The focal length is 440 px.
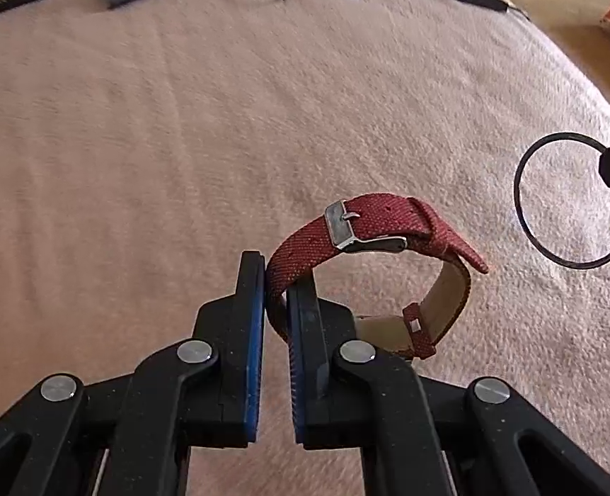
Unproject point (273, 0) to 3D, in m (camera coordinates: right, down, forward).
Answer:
(-0.025, -0.206, 0.324)

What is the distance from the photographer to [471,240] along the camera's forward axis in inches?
9.46

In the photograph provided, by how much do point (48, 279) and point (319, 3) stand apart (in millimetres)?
306

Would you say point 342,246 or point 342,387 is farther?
point 342,246

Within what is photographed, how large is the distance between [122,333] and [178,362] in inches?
4.65

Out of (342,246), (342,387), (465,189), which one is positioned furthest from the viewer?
(465,189)

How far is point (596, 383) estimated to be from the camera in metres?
0.21

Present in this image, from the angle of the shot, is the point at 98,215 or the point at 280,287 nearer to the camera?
the point at 280,287

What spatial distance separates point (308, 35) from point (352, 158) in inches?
4.85

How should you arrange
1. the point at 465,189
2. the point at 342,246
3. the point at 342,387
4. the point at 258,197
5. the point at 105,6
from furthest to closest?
the point at 105,6, the point at 465,189, the point at 258,197, the point at 342,246, the point at 342,387

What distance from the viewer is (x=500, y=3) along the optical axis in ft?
1.30

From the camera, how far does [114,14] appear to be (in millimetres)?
283

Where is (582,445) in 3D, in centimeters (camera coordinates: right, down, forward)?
(15.4, 11.9, 19.1)

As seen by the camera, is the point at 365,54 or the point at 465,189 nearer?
the point at 465,189

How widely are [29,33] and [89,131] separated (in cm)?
12.9

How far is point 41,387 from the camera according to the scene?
0.07 metres

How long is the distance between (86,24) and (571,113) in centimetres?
41.7

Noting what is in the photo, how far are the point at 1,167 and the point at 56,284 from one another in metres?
0.09

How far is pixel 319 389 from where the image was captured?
0.08m

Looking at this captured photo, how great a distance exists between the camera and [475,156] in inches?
10.82

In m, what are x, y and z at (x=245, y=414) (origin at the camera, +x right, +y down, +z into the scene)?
(-0.010, 0.030, 0.074)

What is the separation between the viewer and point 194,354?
3.19 inches

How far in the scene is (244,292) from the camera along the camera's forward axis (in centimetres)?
10.1
